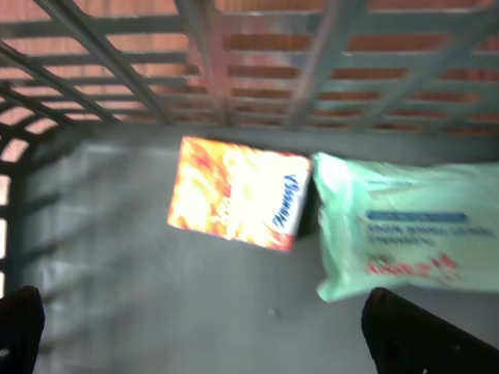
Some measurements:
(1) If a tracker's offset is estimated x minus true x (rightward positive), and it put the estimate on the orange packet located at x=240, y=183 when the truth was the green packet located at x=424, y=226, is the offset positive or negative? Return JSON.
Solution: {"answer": "negative"}
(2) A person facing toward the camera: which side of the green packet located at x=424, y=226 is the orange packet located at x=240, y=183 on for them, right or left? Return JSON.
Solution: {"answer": "right"}
